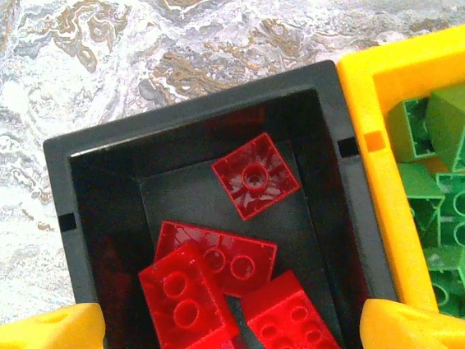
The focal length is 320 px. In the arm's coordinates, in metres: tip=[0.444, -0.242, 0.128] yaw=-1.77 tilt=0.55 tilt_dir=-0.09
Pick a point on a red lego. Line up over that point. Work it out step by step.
Red lego: at (281, 314)
Going straight down, the gripper lands at: (240, 277)
Error right in the image ≈ 0.020 m
Error up in the image ≈ -0.015 m
Image right, in the arm's axes = (cos(yaw), sin(yaw)) = (cos(-1.77), sin(-1.77)) = (-0.198, -0.980)
Image up, in the arm's axes = (-sin(yaw), cos(yaw)) = (0.980, -0.198)
Move = error right × image right + error up × image up = 0.020 × (-0.198, -0.980) + (-0.015) × (0.980, -0.198) = (-0.019, -0.017) m
Goal = tip + move = (0.444, -0.242) + (-0.019, -0.017) = (0.425, -0.259) m
Length of the move = √((-0.019)² + (-0.017)²) = 0.025 m
Lined up already (within 0.02 m)? 0.025 ≥ 0.02, so no
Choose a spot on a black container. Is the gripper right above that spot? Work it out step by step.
Black container: at (127, 174)
Going straight down, the gripper lands at: (240, 277)
Error right in the image ≈ -0.064 m
Error up in the image ≈ 0.058 m
Image right, in the arm's axes = (cos(yaw), sin(yaw)) = (cos(-1.77), sin(-1.77)) = (-0.198, -0.980)
Image up, in the arm's axes = (-sin(yaw), cos(yaw)) = (0.980, -0.198)
Move = error right × image right + error up × image up = -0.064 × (-0.198, -0.980) + 0.058 × (0.980, -0.198) = (0.070, 0.051) m
Goal = tip + move = (0.444, -0.242) + (0.070, 0.051) = (0.514, -0.191) m
Length of the move = √(0.070² + 0.051²) = 0.087 m
Lined up (within 0.02 m)? 0.087 ≥ 0.02, so no
